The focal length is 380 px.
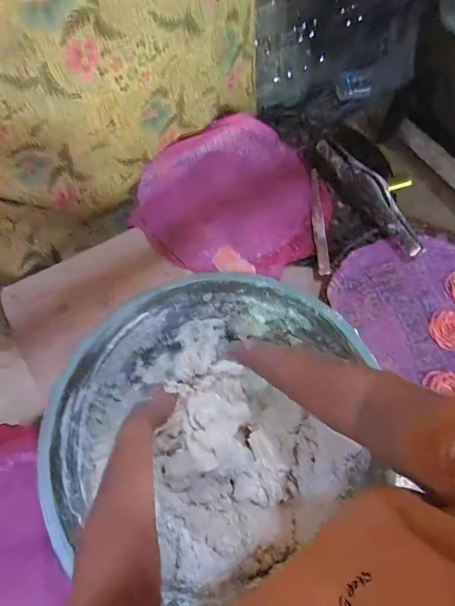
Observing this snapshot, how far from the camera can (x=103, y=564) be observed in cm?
34.1

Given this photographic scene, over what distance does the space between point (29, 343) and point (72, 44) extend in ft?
1.570

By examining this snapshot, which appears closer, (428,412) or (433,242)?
(428,412)

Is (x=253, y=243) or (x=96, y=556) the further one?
(x=253, y=243)

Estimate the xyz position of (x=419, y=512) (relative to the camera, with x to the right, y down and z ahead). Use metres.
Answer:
(0.126, 0.138, 0.252)

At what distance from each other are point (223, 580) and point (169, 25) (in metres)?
0.773

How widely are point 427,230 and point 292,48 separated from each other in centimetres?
55.9

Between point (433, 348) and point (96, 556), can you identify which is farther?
point (433, 348)

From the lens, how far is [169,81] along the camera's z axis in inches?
26.18

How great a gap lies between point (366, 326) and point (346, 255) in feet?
0.478

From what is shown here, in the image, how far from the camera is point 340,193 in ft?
2.693

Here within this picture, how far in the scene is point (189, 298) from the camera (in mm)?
577

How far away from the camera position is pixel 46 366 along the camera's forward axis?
69.5 cm

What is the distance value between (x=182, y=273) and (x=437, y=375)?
1.621 feet

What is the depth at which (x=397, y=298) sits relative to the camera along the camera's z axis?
2.346ft

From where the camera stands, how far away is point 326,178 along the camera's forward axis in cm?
84.2

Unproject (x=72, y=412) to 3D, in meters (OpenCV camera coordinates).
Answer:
(-0.200, 0.141, 0.496)

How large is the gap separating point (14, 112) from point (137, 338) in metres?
0.368

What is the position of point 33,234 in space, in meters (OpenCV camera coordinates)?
(-0.377, -0.133, 0.749)

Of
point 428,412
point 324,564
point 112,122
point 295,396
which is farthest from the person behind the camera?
point 112,122

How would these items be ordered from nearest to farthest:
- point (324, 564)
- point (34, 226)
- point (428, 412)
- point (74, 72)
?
point (324, 564) < point (428, 412) < point (74, 72) < point (34, 226)

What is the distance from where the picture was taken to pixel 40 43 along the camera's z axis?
0.504 metres

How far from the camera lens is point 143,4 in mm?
539
